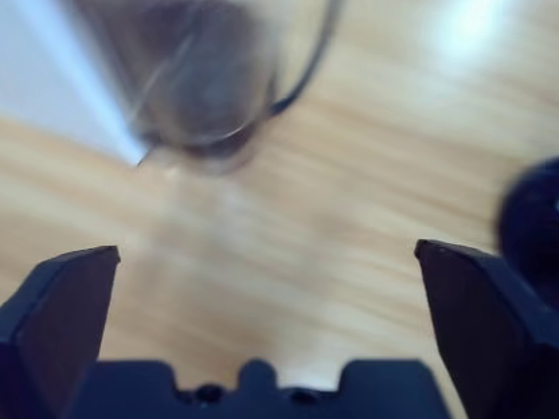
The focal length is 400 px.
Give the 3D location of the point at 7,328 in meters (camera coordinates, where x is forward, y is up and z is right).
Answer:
(0.067, -0.021, -0.049)

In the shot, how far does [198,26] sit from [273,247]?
139 millimetres

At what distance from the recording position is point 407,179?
273mm

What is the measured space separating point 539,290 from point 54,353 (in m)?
0.267

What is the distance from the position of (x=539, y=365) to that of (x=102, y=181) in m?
0.255

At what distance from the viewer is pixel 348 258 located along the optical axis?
0.254 m

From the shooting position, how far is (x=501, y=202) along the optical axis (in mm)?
270

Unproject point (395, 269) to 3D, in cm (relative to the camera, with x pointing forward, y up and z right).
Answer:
(25.4, -3.8, 7.3)

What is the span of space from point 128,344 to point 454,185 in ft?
0.761

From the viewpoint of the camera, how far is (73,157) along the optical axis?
0.266 m

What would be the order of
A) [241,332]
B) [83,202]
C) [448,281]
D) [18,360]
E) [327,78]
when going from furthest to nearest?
[327,78] → [83,202] → [241,332] → [448,281] → [18,360]

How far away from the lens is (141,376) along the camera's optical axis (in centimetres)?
5.2

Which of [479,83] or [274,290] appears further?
[479,83]

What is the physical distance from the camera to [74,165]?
264 mm

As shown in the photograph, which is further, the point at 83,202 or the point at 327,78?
the point at 327,78

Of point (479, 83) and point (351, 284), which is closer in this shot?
point (351, 284)

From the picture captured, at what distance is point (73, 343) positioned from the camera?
8.5 centimetres

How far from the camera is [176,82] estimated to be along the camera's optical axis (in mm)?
178

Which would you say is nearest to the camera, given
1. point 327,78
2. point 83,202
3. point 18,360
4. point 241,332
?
point 18,360

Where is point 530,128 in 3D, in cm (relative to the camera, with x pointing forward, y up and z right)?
(28.6, 5.3, 16.7)

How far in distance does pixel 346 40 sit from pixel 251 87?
128mm

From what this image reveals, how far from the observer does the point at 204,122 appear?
0.209 metres

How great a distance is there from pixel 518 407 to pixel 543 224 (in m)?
0.216
